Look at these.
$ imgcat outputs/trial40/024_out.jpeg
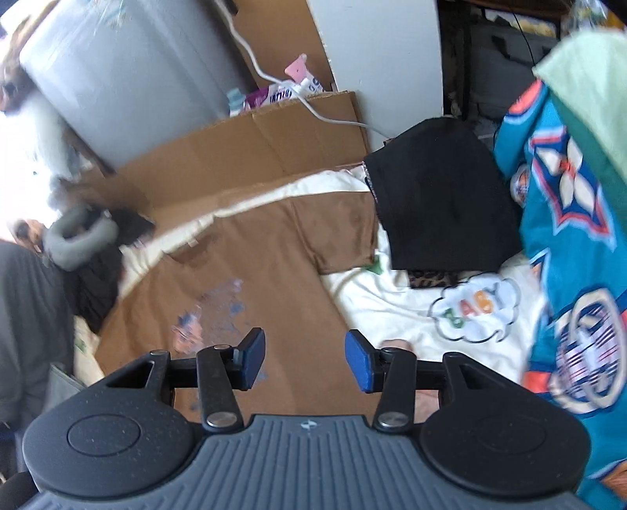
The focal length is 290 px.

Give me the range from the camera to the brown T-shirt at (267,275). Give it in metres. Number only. 0.617
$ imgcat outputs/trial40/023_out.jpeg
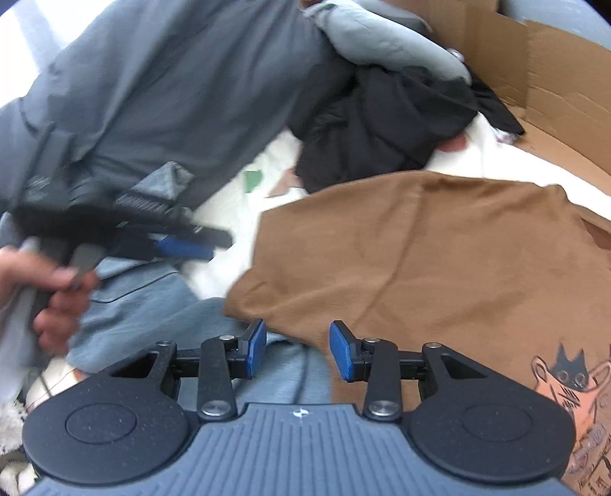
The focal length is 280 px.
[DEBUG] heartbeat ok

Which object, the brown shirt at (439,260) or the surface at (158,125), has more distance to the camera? surface at (158,125)
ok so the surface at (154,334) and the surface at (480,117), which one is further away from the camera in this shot surface at (480,117)
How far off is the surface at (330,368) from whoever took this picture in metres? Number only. 0.210
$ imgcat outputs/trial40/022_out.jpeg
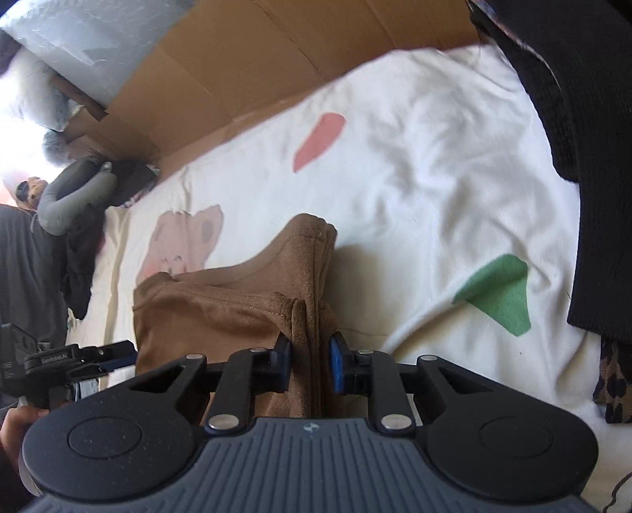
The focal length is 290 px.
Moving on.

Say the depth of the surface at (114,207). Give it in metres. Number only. 0.560
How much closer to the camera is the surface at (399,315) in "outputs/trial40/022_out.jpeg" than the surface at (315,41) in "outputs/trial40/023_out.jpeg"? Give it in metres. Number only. 0.195
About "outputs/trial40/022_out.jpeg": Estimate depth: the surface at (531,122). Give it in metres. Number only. 0.151
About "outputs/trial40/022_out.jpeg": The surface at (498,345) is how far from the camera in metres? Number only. 0.130
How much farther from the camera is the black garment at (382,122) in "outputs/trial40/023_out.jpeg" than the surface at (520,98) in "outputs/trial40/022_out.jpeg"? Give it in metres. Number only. 0.152
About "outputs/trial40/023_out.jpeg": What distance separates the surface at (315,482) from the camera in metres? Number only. 0.037
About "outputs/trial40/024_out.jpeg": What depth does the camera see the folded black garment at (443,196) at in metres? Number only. 0.487
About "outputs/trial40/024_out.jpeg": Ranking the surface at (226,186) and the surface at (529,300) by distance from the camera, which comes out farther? surface at (226,186)
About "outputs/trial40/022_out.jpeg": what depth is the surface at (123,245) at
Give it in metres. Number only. 0.499
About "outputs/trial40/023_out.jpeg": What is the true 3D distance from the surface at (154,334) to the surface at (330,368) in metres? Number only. 0.168
